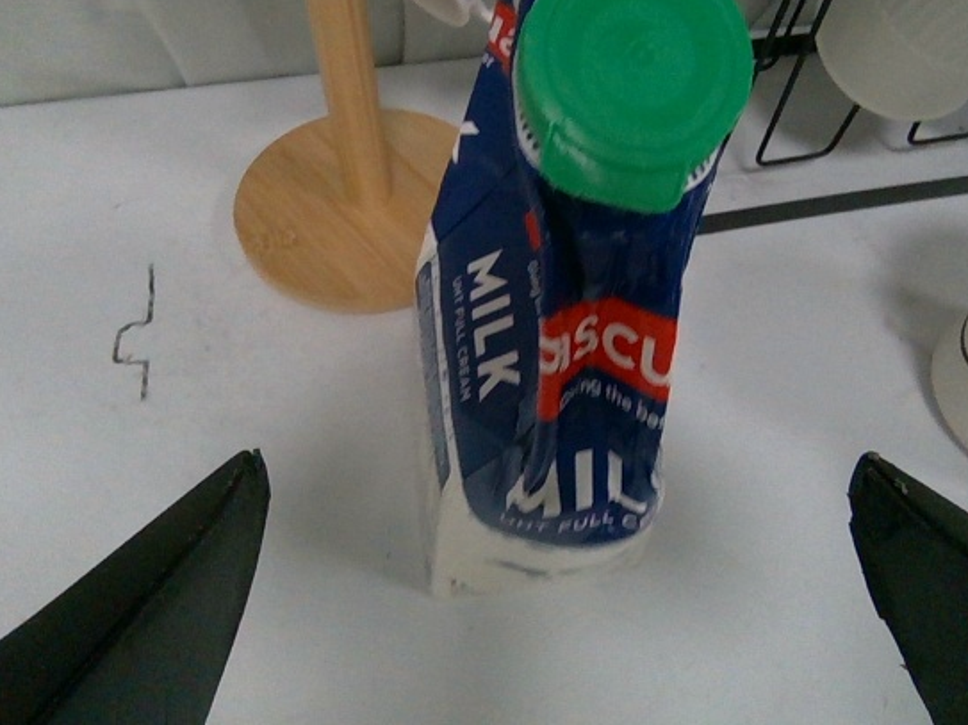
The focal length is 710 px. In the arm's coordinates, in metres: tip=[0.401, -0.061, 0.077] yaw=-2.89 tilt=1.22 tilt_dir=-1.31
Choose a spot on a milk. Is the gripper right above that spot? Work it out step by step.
Milk: pixel (598, 317)
Spot straight below the gripper: (497, 696)
Error right in the picture ≈ 0.008 m
Error up in the picture ≈ 0.021 m
Picture right, in the arm's axes = (cos(yaw), sin(yaw)) = (cos(-2.89), sin(-2.89)) = (-0.969, -0.249)
Picture up, in the arm's axes = (-sin(yaw), cos(yaw)) = (0.249, -0.969)
Move = error right × picture right + error up × picture up = 0.008 × (-0.969, -0.249) + 0.021 × (0.249, -0.969) = (-0.003, -0.022) m
Goal = tip + move = (0.401, -0.061) + (-0.003, -0.022) = (0.398, -0.083) m
Distance to move = √((-0.003)² + (-0.022)²) = 0.022 m
Lined up (within 0.02 m)? 0.022 ≥ 0.02, so no
